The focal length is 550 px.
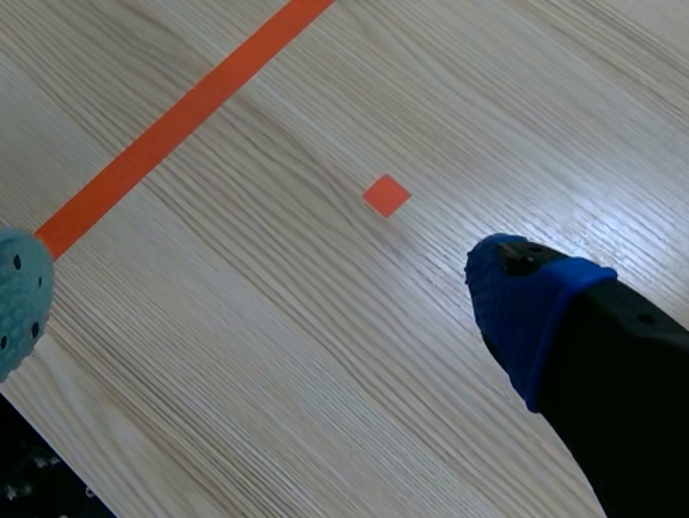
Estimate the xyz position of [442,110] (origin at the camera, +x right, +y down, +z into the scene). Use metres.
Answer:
(0.057, -0.087, 0.324)

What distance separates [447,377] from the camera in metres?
0.284

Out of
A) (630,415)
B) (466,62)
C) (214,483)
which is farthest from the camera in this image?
(466,62)

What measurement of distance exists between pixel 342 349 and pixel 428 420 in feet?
0.178

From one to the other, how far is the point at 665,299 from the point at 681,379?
10.48 inches

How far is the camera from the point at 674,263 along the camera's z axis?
309mm

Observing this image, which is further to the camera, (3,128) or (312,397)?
(3,128)

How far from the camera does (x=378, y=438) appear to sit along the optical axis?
274mm

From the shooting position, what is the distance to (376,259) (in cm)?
29.7

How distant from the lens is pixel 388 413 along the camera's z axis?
0.278 m

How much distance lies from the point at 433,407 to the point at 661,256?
5.99 inches

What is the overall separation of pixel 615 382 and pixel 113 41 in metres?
0.334

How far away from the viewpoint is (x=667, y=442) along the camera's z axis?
0.241ft

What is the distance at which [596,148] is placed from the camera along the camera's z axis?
324 mm

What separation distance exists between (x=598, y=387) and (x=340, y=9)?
31.0cm

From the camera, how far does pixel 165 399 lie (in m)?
0.271

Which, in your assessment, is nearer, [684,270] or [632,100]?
[684,270]

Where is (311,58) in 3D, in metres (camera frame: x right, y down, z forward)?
(-0.020, -0.121, 0.327)

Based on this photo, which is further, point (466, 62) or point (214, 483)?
point (466, 62)

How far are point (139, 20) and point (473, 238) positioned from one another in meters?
0.239

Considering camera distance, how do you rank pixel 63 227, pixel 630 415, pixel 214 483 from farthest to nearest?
pixel 63 227 > pixel 214 483 > pixel 630 415

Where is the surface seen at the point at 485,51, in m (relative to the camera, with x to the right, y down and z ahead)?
(0.086, -0.127, 0.336)

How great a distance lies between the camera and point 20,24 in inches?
12.58
